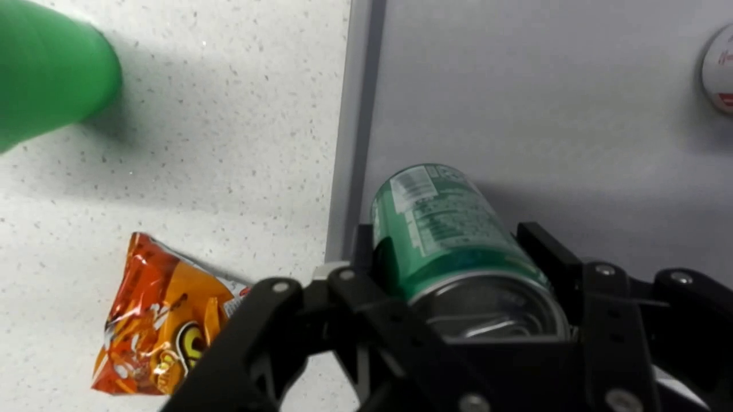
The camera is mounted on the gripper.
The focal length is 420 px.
Now determine: the green can located at 444,215 or the tray located at 515,114, which is farther from the camera?
Answer: tray
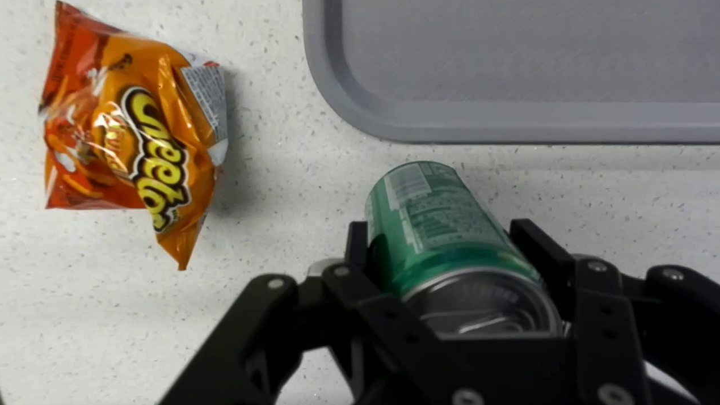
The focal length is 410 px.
Now determine: the tray located at 525,62 or the can located at 434,220, which is farther from the camera?
Answer: tray
